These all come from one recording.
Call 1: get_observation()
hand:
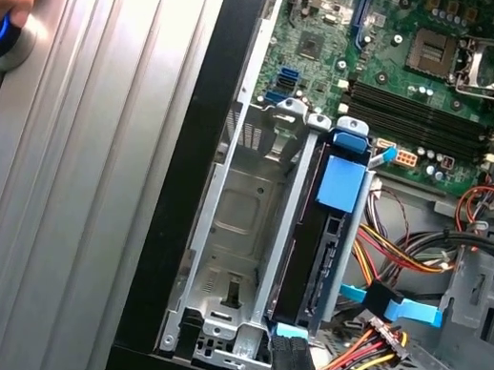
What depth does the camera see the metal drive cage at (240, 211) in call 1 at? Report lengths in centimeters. 35.0 cm
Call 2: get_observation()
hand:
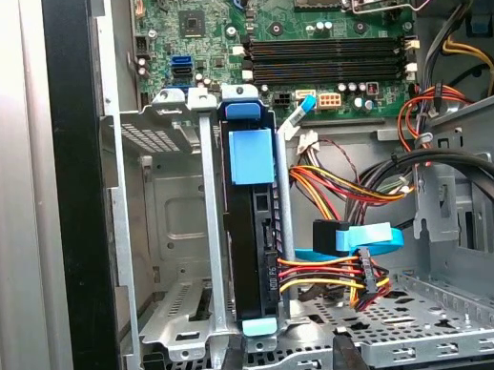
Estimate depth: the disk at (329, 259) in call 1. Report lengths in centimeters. 20.1 cm
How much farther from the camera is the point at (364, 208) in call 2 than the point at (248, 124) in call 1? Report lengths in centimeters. 4.1 cm
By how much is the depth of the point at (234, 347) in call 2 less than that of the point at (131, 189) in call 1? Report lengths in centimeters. 20.9 cm
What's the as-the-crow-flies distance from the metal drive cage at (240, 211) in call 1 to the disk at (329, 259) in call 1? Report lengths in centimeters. 15.8 cm
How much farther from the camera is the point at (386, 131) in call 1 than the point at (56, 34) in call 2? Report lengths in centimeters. 16.8 cm
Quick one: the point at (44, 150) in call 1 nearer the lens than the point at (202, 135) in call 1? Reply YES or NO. NO
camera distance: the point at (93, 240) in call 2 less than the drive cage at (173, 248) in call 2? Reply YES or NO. YES
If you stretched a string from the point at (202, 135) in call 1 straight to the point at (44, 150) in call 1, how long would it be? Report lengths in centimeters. 24.2 cm
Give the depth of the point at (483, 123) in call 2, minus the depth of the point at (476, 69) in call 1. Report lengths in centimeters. -8.2 cm
